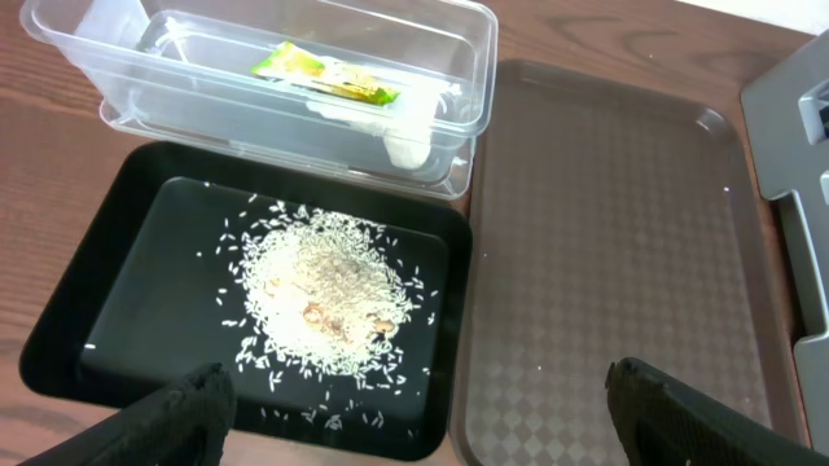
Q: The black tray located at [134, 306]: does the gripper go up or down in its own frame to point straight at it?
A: down
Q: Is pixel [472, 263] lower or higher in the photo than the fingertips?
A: higher
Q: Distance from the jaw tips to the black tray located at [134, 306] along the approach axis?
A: 18.2cm
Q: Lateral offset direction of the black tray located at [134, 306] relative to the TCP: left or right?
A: left
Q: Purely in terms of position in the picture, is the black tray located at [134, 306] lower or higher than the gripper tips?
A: higher
